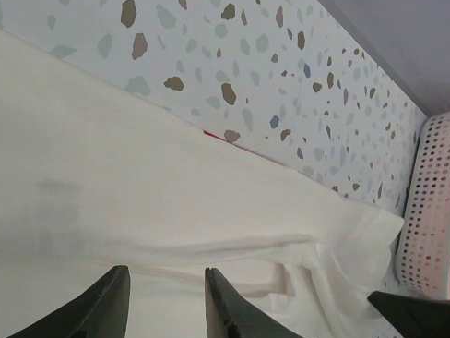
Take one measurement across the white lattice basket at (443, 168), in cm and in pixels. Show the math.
Real size ≈ 29.8 cm
Edges: (421, 292), (449, 113)
Size in pixels = √((449 - 421)² + (292 - 113)²) = 181 px
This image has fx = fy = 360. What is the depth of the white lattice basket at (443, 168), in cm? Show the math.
Depth = focal length · real size / size in pixels = 360 · 29.8 / 181 = 59.3 cm
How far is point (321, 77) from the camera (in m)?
0.417
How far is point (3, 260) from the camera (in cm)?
22.2
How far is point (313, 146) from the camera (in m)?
0.420
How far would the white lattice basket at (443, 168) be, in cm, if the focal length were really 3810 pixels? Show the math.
Depth = focal length · real size / size in pixels = 3810 · 29.8 / 181 = 627.3 cm
